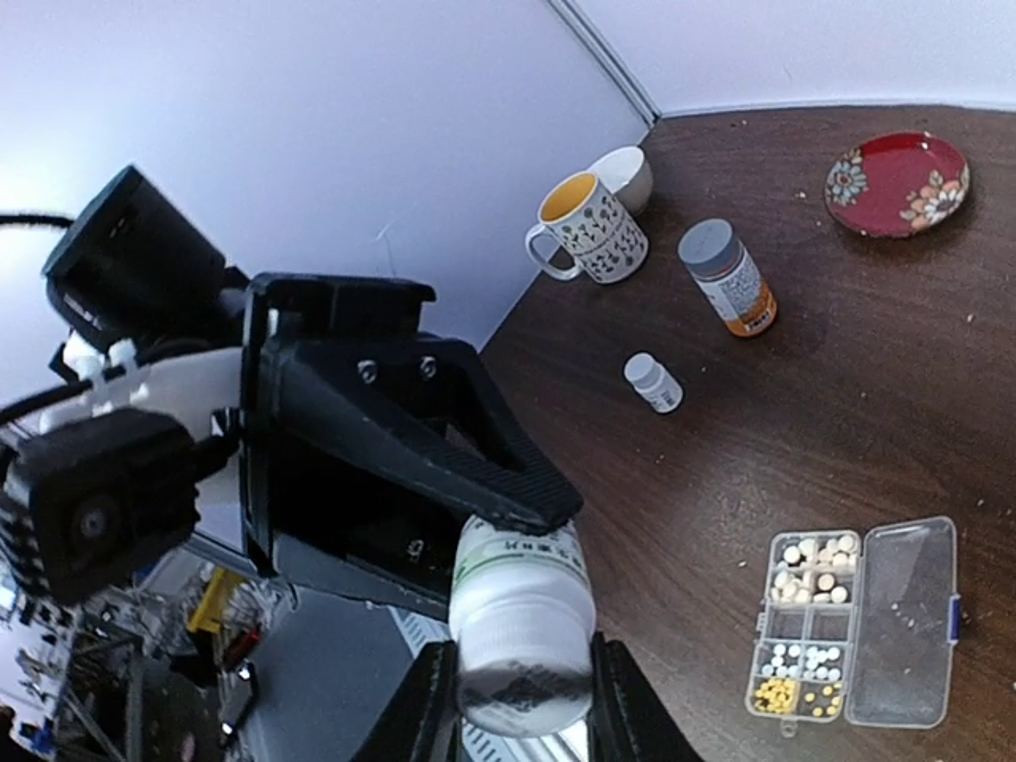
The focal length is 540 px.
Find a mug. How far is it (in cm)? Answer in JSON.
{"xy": [583, 218], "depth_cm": 58.2}
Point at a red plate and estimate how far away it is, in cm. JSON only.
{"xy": [894, 186], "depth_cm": 41.8}
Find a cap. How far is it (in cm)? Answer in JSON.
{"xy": [710, 246], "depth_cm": 41.2}
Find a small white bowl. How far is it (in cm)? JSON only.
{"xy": [623, 170], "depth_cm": 71.9}
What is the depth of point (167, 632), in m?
0.86
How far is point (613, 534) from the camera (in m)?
0.46
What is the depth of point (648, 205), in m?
0.70
